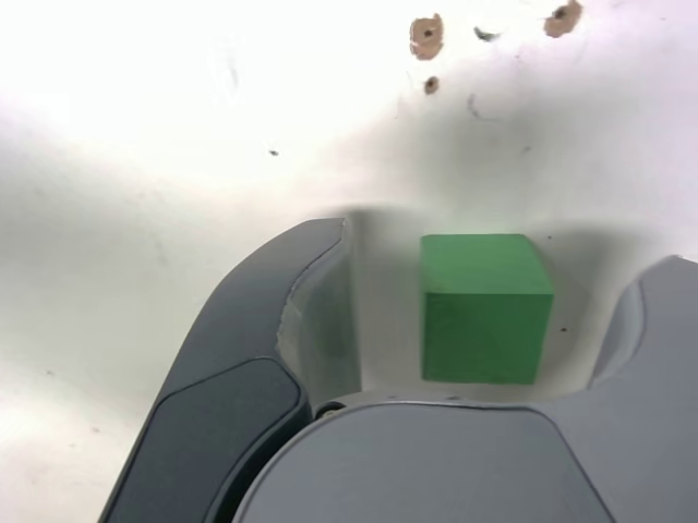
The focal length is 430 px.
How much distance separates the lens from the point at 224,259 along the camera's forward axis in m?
0.184

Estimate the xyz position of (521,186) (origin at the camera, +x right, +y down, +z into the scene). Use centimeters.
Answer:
(6.4, -2.7, 15.4)

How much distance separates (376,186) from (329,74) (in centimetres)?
4.2

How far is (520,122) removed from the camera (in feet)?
0.467

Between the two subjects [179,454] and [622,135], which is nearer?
[179,454]

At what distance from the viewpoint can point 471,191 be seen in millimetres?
157

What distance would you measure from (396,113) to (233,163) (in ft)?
0.207

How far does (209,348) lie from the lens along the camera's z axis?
3.17 inches

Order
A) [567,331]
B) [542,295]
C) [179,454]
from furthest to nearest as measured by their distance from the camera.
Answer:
[567,331] > [542,295] > [179,454]

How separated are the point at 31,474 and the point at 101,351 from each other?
156 mm

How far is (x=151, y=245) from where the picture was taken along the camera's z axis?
0.605ft

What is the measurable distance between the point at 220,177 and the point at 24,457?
26.6 centimetres

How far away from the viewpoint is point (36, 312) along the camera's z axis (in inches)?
8.38

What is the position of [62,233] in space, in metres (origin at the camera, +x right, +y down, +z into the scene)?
(-0.125, -0.013, 0.186)

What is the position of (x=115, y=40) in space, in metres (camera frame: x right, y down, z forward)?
(-0.078, -0.075, 0.142)

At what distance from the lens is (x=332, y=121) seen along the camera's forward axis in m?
0.149

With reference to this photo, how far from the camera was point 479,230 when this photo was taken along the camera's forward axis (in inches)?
6.48

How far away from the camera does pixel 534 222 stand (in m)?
0.160

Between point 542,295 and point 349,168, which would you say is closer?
point 542,295

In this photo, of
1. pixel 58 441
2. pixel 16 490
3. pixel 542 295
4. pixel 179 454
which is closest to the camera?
pixel 179 454

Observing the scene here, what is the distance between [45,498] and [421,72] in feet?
1.256

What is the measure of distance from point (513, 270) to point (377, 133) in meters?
0.066

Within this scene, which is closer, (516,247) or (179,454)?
(179,454)
